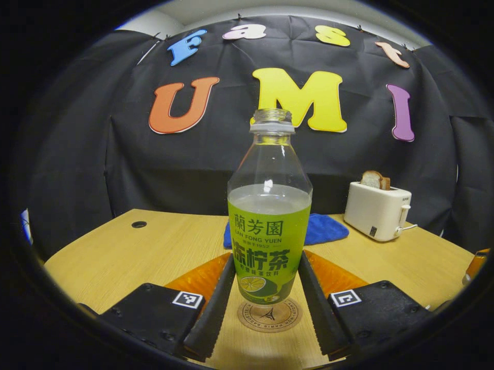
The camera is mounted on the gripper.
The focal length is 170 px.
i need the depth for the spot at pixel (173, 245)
Its depth is about 32.4 cm.
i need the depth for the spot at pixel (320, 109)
Its depth is about 44.0 cm.
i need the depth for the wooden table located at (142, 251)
Its depth is about 27.3 cm.
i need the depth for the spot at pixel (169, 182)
Its depth is about 52.5 cm.
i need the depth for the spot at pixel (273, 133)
Its depth is about 10.2 cm.
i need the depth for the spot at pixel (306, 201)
Its depth is about 10.1 cm.
